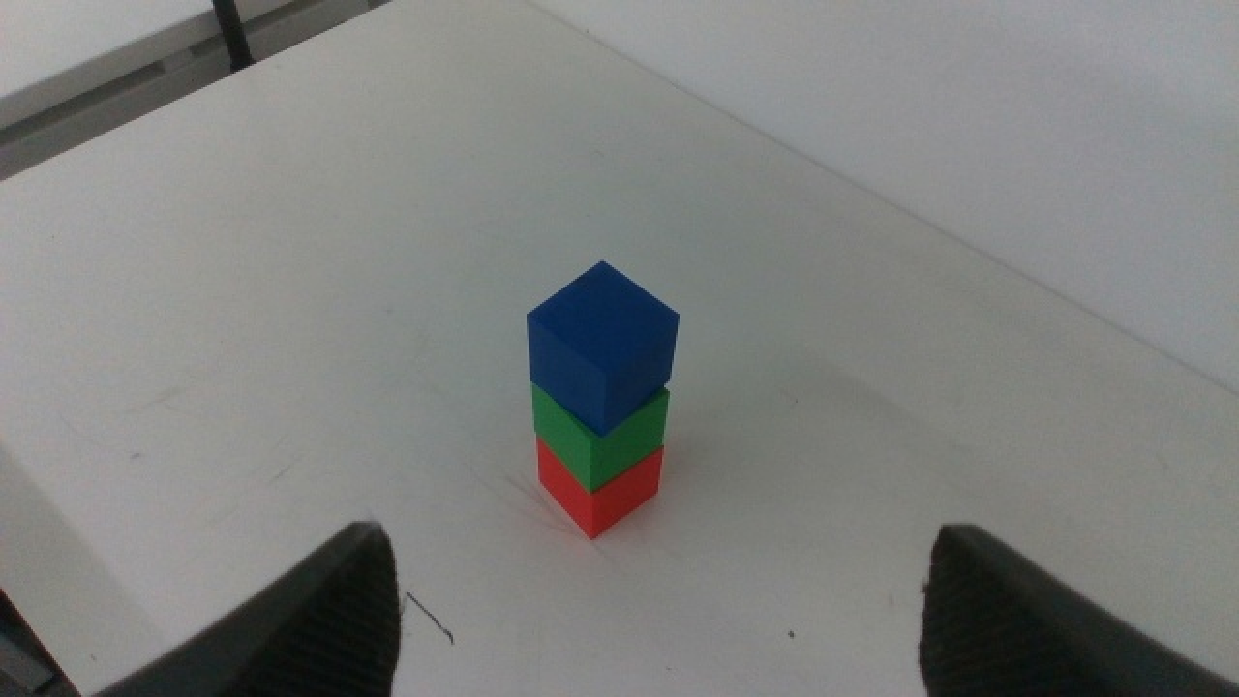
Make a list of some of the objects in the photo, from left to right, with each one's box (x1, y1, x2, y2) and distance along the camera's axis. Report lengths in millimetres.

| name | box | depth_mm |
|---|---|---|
| blue cube | [527, 261, 680, 436] | 383 |
| green cube | [532, 385, 670, 492] | 431 |
| red cube | [536, 438, 664, 538] | 470 |

